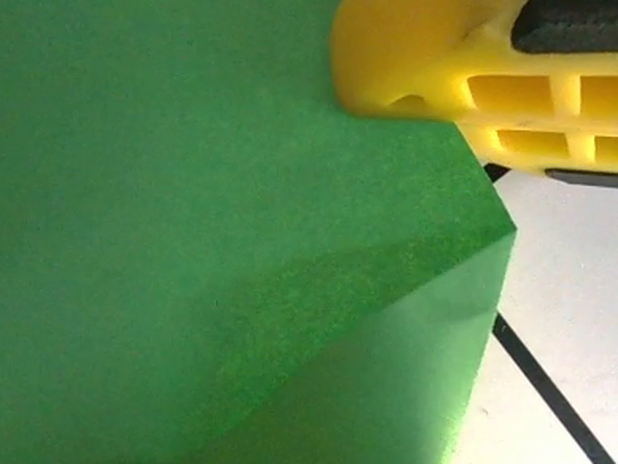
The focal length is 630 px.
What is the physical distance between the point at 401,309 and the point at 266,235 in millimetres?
27

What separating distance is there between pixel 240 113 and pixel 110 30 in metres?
0.028

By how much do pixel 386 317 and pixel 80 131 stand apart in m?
0.063

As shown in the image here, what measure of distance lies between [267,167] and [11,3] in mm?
54

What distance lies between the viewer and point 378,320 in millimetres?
111

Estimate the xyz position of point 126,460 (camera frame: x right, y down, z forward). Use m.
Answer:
(-0.029, 0.037, 0.098)

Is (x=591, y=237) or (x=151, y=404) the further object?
(x=591, y=237)

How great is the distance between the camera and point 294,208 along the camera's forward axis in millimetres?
115

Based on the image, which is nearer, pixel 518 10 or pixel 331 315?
pixel 518 10

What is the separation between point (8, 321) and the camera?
0.331 feet

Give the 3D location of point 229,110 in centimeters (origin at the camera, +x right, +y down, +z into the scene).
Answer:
(-1.5, -2.2, 11.8)

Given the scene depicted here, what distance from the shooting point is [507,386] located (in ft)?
0.392

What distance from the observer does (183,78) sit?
11.8 cm

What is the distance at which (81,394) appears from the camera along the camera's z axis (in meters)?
0.099

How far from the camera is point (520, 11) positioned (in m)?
0.064

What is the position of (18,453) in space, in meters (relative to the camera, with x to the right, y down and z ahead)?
(-0.046, 0.035, 0.096)

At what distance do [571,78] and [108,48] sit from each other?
0.266ft

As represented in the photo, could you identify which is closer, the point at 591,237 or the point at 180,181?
the point at 180,181

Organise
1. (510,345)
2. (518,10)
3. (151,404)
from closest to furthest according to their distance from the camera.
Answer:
(518,10), (151,404), (510,345)

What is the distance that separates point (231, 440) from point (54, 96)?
6.7 cm

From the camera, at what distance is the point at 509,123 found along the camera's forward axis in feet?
0.284

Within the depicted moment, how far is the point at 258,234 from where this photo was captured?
112 millimetres

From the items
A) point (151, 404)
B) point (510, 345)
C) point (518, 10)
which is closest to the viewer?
point (518, 10)
